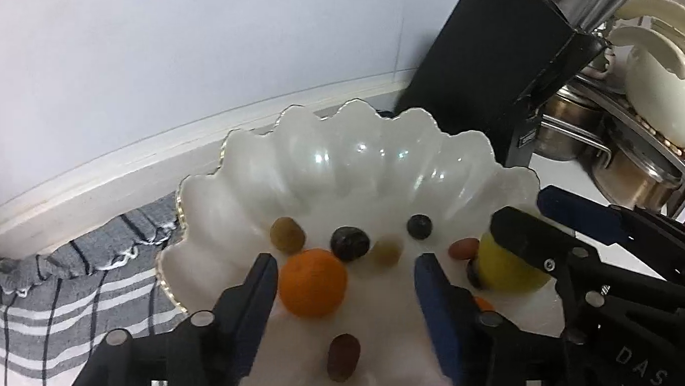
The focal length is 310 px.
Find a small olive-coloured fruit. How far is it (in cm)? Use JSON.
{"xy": [286, 234], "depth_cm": 22.3}
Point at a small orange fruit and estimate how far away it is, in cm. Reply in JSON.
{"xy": [312, 287], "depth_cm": 17.7}
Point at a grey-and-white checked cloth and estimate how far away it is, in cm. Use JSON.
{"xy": [107, 282], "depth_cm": 19.3}
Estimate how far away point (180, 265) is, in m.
0.157
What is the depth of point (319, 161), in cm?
27.8
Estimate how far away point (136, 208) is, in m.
0.244
